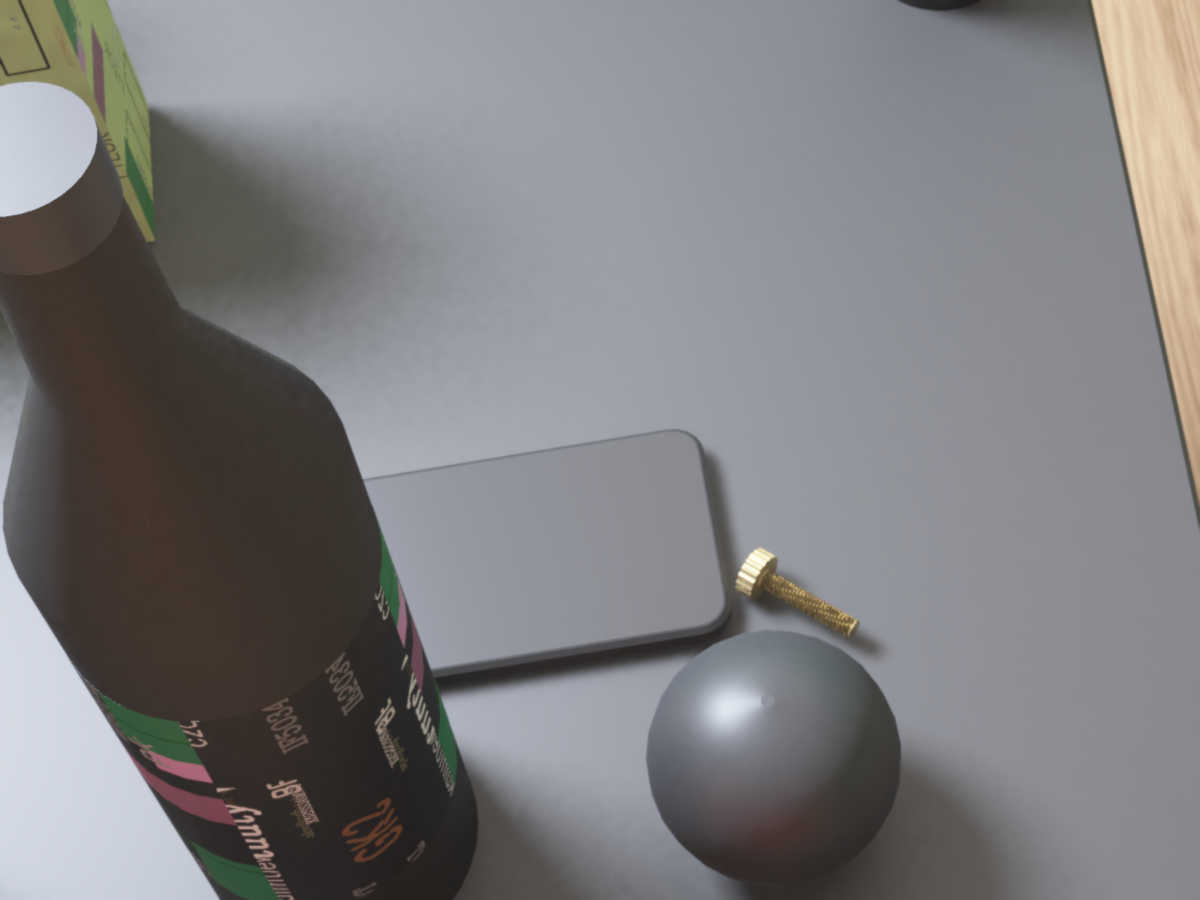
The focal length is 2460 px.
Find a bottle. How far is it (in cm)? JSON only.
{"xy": [212, 555], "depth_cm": 49.6}
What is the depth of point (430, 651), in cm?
70.1
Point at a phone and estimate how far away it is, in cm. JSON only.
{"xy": [557, 554], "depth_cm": 71.3}
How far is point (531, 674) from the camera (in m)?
0.703
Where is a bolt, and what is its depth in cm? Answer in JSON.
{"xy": [767, 580], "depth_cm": 70.0}
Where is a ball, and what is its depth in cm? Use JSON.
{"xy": [773, 758], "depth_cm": 61.2}
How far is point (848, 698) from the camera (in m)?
0.623
